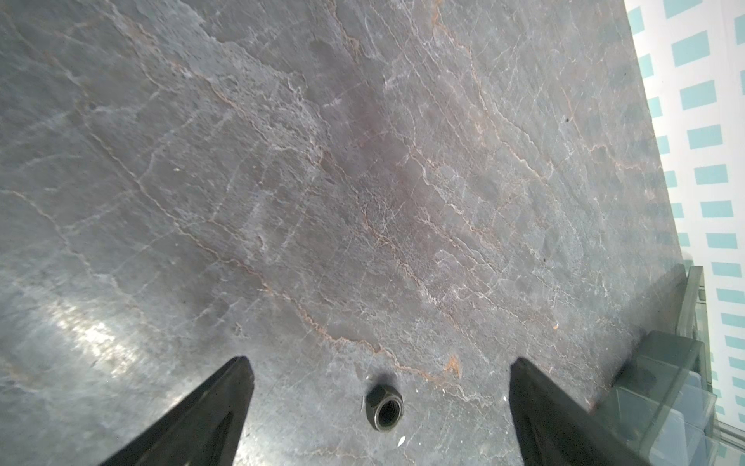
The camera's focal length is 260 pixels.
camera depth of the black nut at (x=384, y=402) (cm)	15.5
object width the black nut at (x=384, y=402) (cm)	2.3
